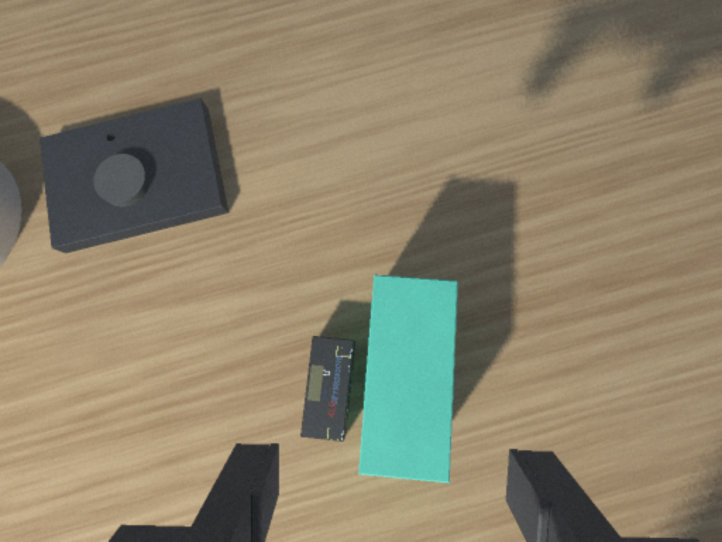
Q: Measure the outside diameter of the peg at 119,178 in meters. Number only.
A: 0.038
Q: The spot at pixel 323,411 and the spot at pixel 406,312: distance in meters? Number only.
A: 0.094
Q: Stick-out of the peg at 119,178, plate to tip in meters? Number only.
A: 0.009
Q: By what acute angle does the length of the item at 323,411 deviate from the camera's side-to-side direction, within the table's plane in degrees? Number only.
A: 84
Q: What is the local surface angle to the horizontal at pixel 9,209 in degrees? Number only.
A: 83
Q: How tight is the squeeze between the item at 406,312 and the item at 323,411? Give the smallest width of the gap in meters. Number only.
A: 0.011
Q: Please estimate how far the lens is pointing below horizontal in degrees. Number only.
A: 79
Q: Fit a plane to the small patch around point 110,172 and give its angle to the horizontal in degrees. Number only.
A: 0
